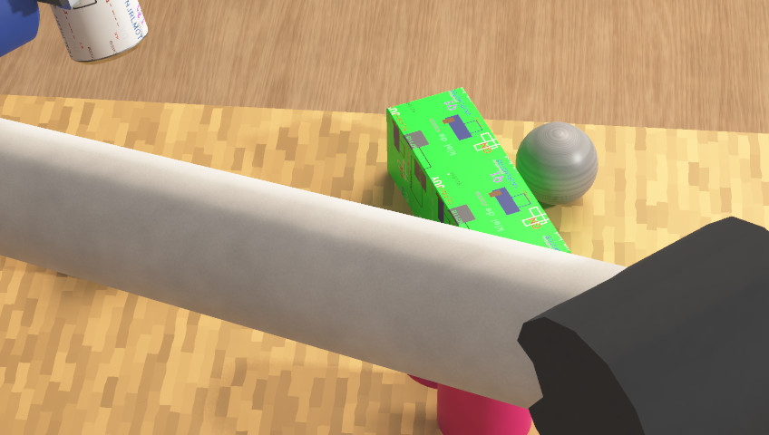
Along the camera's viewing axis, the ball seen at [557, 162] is 5.0 ft out.
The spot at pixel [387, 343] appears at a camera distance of 2.7 ft.
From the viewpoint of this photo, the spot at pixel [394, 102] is 8.9 ft away.
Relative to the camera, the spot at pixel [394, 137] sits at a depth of 5.1 ft.
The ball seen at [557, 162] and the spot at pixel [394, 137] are 0.4 ft apart.
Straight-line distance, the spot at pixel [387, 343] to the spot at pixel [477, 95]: 6.3 ft.
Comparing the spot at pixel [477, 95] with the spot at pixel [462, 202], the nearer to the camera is the spot at pixel [462, 202].
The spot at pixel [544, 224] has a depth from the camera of 4.8 ft.
